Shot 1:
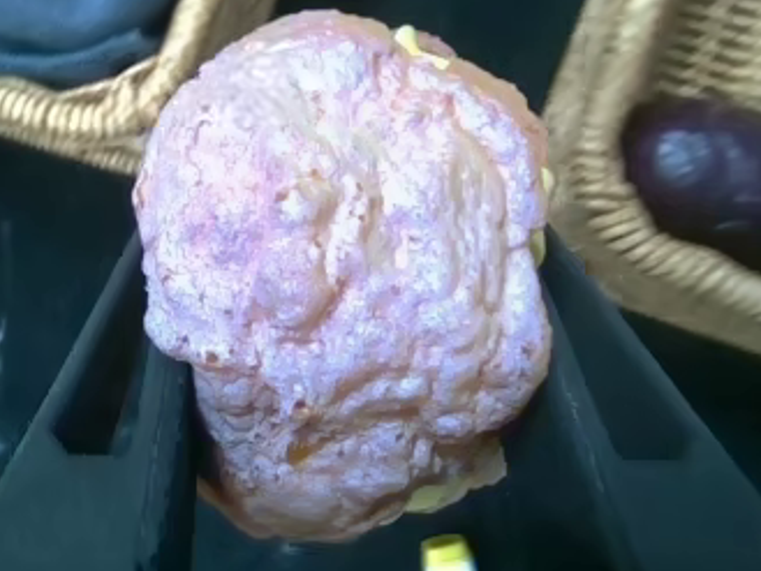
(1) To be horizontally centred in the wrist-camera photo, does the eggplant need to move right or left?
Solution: left
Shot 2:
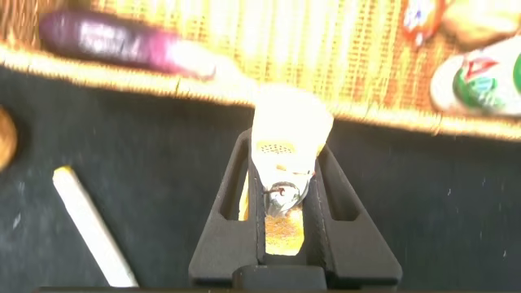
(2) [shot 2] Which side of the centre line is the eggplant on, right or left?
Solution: left
